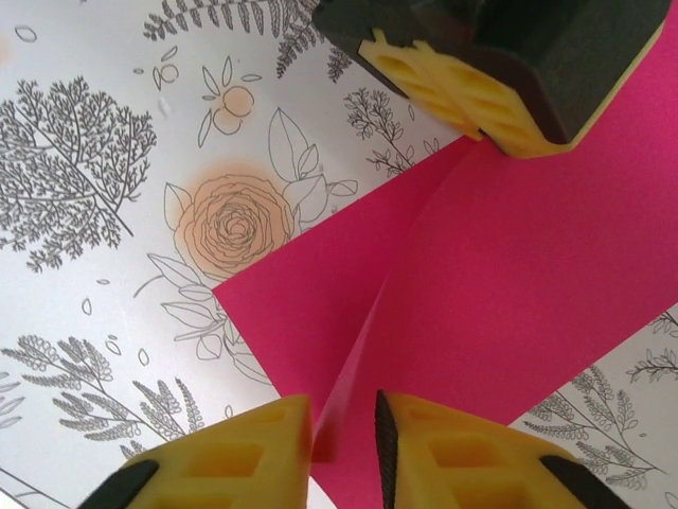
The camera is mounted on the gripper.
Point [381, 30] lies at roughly 72 mm from the camera.
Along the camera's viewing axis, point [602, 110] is 85 mm out.
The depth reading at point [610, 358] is 166 mm.
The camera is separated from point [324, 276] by 146 mm.
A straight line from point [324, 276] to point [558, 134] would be 88 mm long.
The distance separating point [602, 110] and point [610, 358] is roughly 122 mm.
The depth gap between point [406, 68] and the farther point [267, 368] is 55 mm.
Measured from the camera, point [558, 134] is 81 mm away.
